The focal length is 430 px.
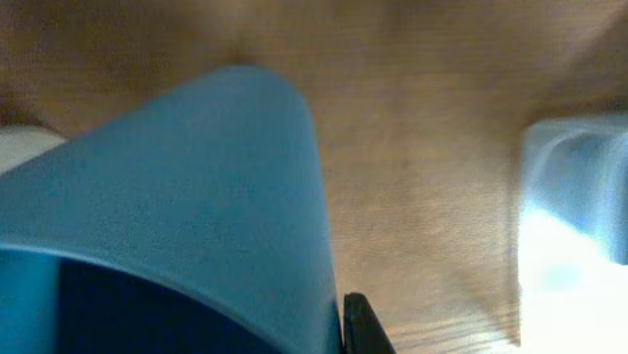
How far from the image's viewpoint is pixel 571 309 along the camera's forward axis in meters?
0.279

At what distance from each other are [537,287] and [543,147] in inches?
3.70

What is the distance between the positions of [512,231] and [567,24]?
0.421ft

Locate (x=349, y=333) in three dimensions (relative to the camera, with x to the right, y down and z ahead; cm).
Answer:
(0.6, 2.7, 7.5)

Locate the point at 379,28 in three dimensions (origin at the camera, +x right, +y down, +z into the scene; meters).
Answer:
(0.037, -0.084, 0.240)

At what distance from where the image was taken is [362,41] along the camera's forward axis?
0.242m

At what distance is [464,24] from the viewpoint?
0.238 metres

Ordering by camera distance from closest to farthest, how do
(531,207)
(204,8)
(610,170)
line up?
(610,170) < (204,8) < (531,207)

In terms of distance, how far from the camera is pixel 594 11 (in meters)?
0.233

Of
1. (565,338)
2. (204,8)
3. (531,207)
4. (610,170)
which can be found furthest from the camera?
(565,338)

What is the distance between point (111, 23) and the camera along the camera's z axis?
244 millimetres

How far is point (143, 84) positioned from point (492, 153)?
210 mm

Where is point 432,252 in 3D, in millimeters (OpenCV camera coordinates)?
(76, 48, 272)

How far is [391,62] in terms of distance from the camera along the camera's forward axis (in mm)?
244

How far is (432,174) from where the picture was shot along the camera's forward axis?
0.851 feet

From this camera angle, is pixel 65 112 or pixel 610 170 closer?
pixel 610 170

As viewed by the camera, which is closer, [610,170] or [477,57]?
[610,170]

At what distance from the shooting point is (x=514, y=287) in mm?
277

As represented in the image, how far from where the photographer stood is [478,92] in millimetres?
247

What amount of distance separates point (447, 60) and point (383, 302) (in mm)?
158

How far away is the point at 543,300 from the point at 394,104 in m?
0.166

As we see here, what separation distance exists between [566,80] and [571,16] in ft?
0.119

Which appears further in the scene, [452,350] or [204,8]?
[452,350]
